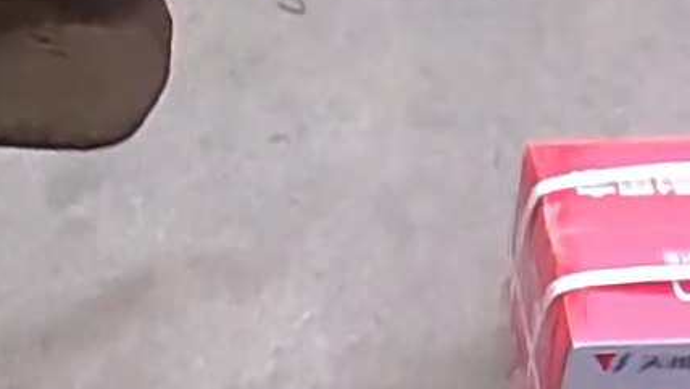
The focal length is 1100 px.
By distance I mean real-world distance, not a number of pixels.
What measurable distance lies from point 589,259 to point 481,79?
511mm

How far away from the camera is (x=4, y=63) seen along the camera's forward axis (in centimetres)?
17.3

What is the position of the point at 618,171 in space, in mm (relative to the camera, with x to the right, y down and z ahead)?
(191, -16, 764)

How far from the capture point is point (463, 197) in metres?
1.048

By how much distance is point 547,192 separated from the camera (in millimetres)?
759

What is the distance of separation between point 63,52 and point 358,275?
33.55 inches

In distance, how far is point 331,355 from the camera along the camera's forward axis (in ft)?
2.999

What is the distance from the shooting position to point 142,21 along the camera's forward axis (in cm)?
18.7

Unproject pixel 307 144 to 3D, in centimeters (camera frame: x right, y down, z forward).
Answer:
(-3.8, -5.1, 114.3)

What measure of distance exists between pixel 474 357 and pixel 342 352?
11.0cm

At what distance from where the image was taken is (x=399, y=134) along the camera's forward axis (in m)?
1.189

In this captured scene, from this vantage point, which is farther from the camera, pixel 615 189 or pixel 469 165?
pixel 469 165

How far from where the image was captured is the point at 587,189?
0.760 meters

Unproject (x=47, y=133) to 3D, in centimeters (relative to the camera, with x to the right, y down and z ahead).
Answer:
(-5.0, -1.0, 18.7)

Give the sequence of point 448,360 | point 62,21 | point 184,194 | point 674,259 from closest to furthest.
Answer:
point 62,21, point 674,259, point 448,360, point 184,194

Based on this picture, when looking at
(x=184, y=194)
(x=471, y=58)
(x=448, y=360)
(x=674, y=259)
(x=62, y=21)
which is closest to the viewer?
(x=62, y=21)

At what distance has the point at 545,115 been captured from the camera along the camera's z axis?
122.4 centimetres

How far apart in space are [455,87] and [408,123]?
0.210 ft

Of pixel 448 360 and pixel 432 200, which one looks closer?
pixel 448 360

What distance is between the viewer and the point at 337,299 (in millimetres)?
946

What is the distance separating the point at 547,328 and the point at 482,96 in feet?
1.719

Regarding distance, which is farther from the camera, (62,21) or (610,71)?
(610,71)

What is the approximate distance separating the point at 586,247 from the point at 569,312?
53mm
